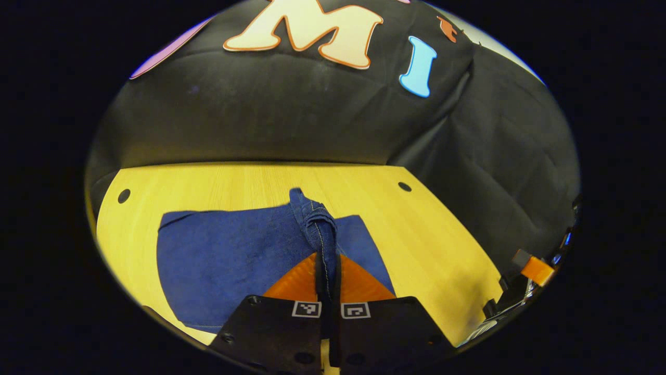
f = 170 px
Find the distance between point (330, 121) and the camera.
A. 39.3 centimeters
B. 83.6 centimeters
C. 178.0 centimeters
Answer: A
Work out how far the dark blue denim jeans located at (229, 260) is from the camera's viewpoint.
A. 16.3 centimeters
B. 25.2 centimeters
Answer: A
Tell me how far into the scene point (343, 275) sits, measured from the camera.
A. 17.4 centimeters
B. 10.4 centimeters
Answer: B
